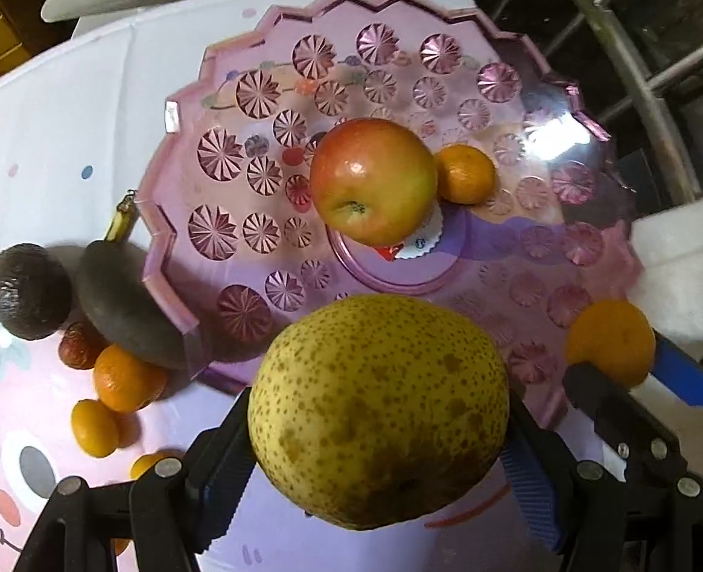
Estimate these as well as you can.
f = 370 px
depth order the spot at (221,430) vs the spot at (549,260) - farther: The spot at (549,260)
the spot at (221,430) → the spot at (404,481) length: 4.8 cm
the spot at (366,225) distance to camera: 18.6 cm
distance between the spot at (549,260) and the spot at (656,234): 7.6 cm
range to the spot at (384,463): 6.8 cm
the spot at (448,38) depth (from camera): 20.1 cm
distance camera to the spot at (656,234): 17.0 cm
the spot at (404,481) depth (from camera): 7.2 cm
